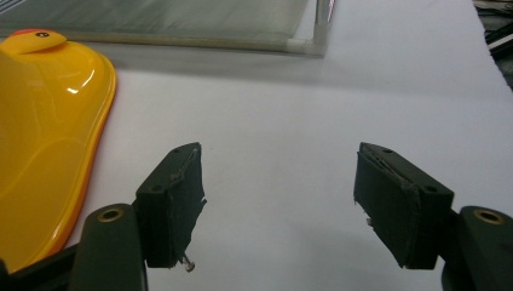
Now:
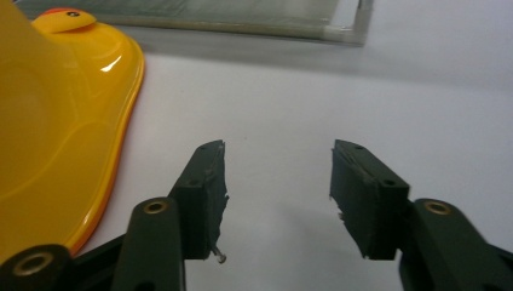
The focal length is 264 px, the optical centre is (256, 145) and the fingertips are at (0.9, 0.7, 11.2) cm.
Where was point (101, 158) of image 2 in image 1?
[71, 173]
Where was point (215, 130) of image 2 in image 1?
[188, 140]
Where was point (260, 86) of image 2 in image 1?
[228, 98]
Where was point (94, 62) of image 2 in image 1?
[65, 80]
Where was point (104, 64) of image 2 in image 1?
[75, 82]
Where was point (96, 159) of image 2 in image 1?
[64, 175]
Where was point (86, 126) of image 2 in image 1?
[57, 143]
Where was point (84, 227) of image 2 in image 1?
[53, 240]
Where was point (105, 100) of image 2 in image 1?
[76, 116]
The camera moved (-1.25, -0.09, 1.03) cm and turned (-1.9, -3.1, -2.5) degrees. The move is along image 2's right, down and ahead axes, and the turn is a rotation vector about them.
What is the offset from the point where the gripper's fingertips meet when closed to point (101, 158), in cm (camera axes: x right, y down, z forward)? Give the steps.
Same point in image 1: (71, 173)
Lens distortion: small
With the camera's turn undone = (71, 173) rotated by (1.9, 3.1, 2.5) degrees = (91, 156)
Disparity in x = 91 - 101 = -10 px
Pixels from centre = 91 - 256 = -165 px
Depth = (focal length · move right - pixels from centre · move ahead) / disparity = (264 · (-1.25) - (-165) · 1.03) / (-10) = (-330 - (-169.95)) / (-10) = -160.05 / (-10) = 16.0 cm
Right of the camera = (x - centre x) · depth / focal length = (101 - 256) · 16.0 / 264 = -9.4 cm
Down from the camera = (y - centre y) · depth / focal length = (158 - 145) · 16.0 / 264 = 0.8 cm
From the fingertips = (right, down, depth) - fingertips = (-9.4, 0.8, 16.0) - (0.9, 0.7, 11.2) = (-10.3, 0.1, 4.8) cm
Would closing now pinch that exact spot? no
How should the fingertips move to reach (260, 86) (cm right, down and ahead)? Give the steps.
Same point in image 1: (228, 98)
Lens distortion: small, but there's too little parallax to triangulate reliably
Estimated depth ≈ 19.5 cm
Right of the camera = (x - centre x) · depth / focal length = (260 - 256) · 19.5 / 264 = 0.3 cm
Down from the camera = (y - centre y) · depth / focal length = (86 - 145) · 19.5 / 264 = -4.4 cm
From the fingertips = (right, down, depth) - fingertips = (0.3, -4.4, 19.5) - (0.9, 0.7, 11.2) = (-0.6, -5.1, 8.3) cm
Would closing now pinch that exact spot? no
